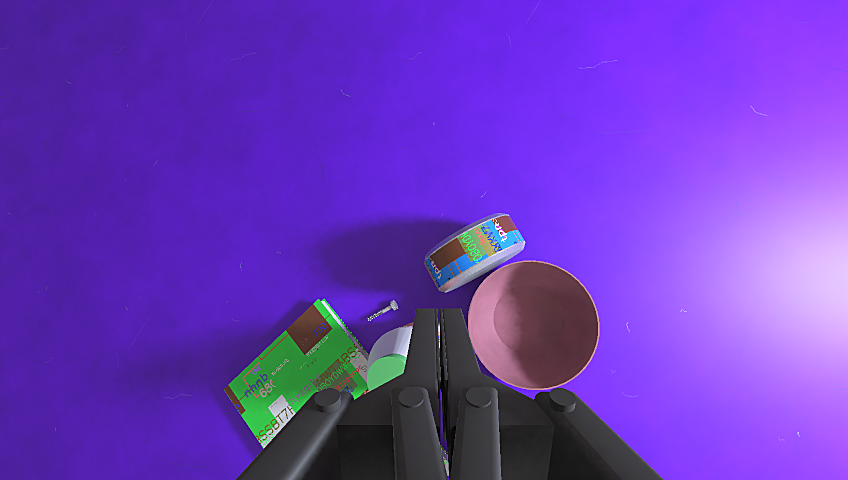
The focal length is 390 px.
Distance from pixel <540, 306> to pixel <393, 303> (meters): 0.140
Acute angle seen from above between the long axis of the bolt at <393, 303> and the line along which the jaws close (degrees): 28
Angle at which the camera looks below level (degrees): 76
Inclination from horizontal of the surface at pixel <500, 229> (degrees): 43
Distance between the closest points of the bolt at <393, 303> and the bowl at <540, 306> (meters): 0.079
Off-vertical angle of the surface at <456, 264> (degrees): 69
